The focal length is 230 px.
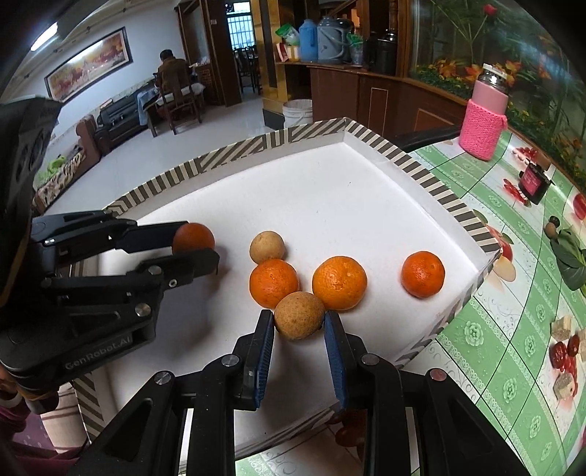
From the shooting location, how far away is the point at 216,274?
0.160 m

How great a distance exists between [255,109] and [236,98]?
2.273ft

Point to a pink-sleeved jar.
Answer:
(484, 121)

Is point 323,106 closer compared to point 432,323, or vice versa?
point 432,323

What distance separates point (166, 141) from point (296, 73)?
72.11 inches

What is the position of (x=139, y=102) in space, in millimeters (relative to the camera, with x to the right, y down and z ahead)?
(-2228, -2262, 2048)

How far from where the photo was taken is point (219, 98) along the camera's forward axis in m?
2.691

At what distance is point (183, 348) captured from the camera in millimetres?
131

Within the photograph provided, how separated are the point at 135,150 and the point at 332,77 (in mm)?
2821

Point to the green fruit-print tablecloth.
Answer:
[513,348]

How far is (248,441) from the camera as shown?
0.099 meters

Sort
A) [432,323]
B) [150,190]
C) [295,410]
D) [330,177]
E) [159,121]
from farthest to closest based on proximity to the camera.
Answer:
1. [159,121]
2. [330,177]
3. [150,190]
4. [432,323]
5. [295,410]

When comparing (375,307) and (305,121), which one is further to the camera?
(305,121)

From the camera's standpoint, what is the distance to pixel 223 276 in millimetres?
159

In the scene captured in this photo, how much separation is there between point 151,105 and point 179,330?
352.2 cm

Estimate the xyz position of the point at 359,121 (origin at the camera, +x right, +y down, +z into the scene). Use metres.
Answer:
(0.402, -0.869, 1.172)

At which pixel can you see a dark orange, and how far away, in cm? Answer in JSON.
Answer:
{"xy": [193, 237], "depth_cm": 13.4}

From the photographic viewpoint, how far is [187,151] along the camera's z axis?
1.939 metres

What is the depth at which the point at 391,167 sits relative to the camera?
207mm

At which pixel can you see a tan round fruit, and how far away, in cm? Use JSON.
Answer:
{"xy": [299, 316], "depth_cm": 11.1}

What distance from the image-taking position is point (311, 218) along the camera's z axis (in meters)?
0.187
